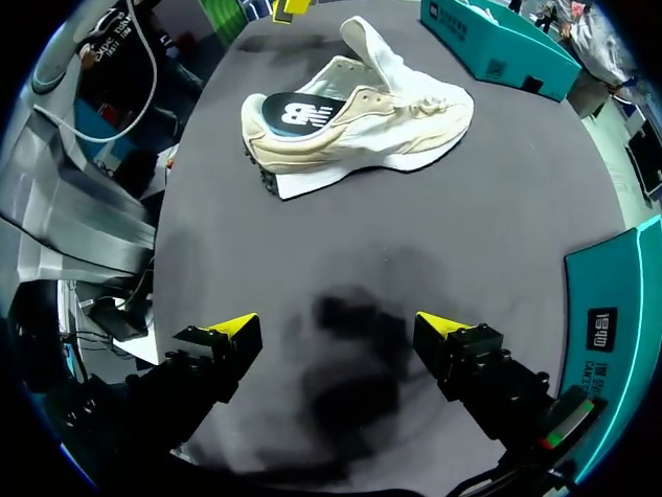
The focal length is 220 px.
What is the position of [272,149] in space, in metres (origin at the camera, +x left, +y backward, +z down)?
(0.055, -0.187, -0.092)

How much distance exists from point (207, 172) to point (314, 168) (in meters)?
0.200

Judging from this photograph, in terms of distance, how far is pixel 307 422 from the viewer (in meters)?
0.198

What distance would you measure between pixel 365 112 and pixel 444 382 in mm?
195

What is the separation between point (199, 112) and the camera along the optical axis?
1.168ft

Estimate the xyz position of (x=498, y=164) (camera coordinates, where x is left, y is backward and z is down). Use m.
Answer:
(-0.229, -0.223, -0.112)

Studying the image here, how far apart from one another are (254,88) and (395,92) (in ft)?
1.095

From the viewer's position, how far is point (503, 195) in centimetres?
21.4

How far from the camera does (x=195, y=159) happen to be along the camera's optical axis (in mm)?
316

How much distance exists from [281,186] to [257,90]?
26.4 cm

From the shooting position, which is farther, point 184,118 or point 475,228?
point 184,118

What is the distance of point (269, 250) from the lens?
9.87 inches

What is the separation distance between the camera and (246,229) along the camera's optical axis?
26.3 centimetres

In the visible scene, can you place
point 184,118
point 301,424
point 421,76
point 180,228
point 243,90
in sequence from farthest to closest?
point 184,118 → point 243,90 → point 180,228 → point 301,424 → point 421,76

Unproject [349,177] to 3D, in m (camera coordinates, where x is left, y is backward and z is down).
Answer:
(-0.022, -0.254, -0.085)

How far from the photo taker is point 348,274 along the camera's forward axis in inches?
9.02

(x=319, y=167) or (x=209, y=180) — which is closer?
(x=319, y=167)

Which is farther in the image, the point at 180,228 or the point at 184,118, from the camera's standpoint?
the point at 184,118

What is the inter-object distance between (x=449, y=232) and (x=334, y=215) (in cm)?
13.1

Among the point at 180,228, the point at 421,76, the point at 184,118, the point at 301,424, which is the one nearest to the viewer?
the point at 421,76

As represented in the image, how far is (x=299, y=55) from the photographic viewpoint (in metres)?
0.346

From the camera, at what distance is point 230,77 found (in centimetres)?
37.2

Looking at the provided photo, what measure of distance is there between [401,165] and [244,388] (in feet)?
1.075
